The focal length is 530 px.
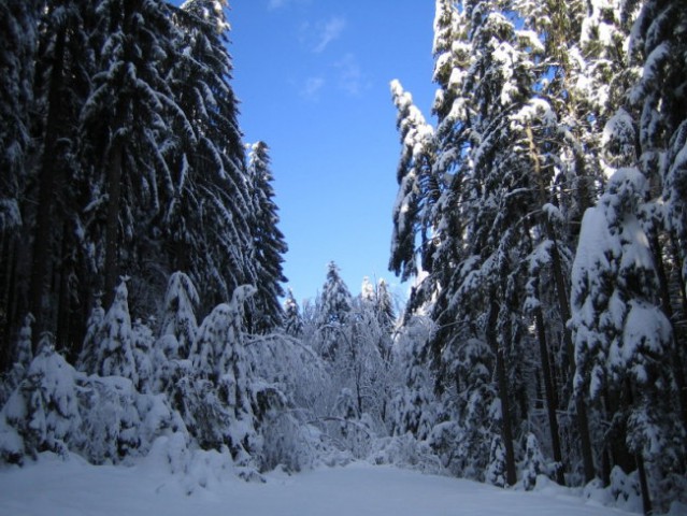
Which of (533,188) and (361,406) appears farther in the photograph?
(361,406)

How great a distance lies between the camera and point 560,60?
46.1 ft

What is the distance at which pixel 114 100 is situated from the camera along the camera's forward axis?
13086 mm

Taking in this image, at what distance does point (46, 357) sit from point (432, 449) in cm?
1243

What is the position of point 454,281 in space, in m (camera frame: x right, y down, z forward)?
(3.35, 0.70, 16.16)

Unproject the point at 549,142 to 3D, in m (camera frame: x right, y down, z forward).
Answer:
(5.32, -2.98, 13.76)

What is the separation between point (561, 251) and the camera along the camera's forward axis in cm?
1270

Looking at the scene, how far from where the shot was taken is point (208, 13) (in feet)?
67.1

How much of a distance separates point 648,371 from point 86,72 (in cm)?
1527

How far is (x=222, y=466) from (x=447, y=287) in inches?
384

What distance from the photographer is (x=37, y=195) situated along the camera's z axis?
1716cm

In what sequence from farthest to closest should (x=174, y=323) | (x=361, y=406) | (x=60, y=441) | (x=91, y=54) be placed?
(x=361, y=406) → (x=91, y=54) → (x=174, y=323) → (x=60, y=441)

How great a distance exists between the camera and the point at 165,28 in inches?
556

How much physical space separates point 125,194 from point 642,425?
14000mm

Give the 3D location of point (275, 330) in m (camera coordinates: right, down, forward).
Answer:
(-2.83, 3.04, 22.33)

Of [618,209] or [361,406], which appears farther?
[361,406]

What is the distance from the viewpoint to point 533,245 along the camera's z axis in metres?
16.7

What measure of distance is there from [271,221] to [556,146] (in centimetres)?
1908

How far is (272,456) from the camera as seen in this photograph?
1236 centimetres

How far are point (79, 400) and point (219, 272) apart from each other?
9.82m

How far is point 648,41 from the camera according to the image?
345 inches

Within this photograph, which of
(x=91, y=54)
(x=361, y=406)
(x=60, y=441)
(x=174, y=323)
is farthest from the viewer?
(x=361, y=406)

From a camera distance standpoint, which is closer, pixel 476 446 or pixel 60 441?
pixel 60 441
